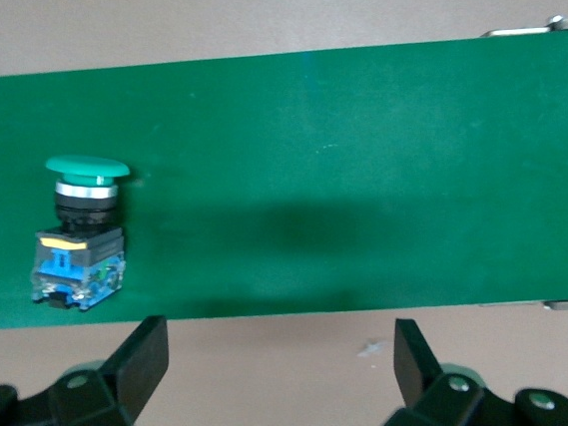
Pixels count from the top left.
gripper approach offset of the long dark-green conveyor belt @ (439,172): 5.7 cm.
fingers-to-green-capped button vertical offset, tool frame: Up: 6.4 cm.
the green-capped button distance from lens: 20.4 cm.
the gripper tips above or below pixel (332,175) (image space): Below.
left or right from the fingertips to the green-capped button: Left.
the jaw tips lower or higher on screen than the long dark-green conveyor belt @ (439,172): Lower.
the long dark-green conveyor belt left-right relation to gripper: Right.
